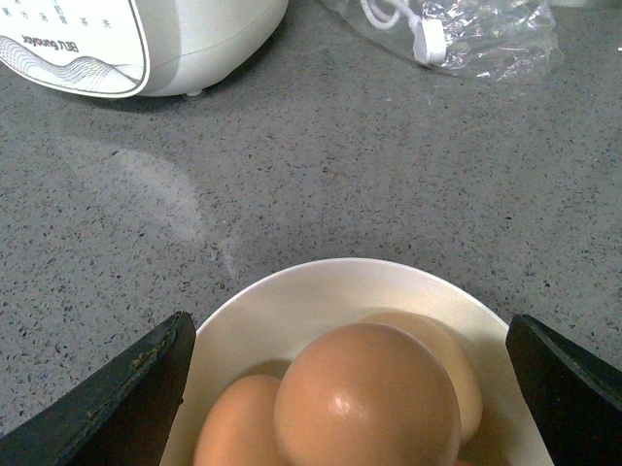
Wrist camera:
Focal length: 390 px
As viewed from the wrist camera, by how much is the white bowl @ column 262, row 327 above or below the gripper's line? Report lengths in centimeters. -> 2.6 centimetres down.
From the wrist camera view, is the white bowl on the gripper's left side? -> Yes.
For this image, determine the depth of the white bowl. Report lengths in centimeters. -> Around 13.7 centimetres.
